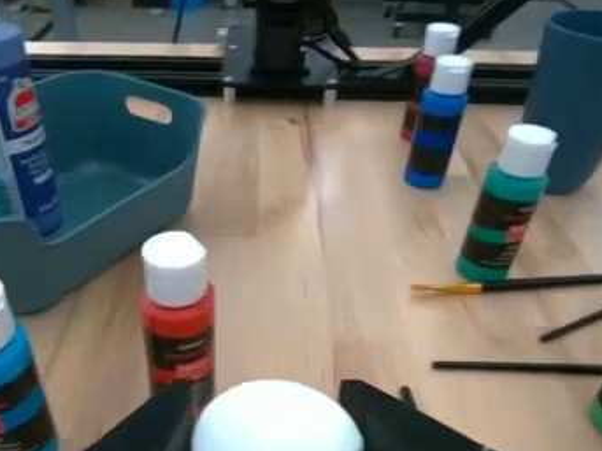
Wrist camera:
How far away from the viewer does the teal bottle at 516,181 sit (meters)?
0.331 meters
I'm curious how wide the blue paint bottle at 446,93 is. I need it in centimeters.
3.2 centimeters
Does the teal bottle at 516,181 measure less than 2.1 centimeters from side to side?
No
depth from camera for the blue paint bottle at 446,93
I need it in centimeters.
42.4 centimeters
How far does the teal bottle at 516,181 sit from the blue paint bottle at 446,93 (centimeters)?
12.7 centimeters
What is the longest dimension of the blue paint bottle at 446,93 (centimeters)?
10.1 centimeters
